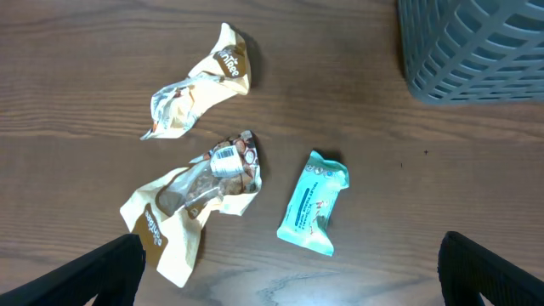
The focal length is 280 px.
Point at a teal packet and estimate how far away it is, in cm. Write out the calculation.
Location: (324, 179)
Opposite edges: (303, 247), (337, 163)
Size in the image = √((337 - 303)² + (247 - 163)²) = 91 px
Real size ≈ 11.3 cm
Depth = focal length × real size / size in the image = 280 × 11.3 / 91 = 34.8 cm
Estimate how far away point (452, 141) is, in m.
0.377
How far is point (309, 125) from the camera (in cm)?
40.5
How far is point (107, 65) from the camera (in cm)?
46.9
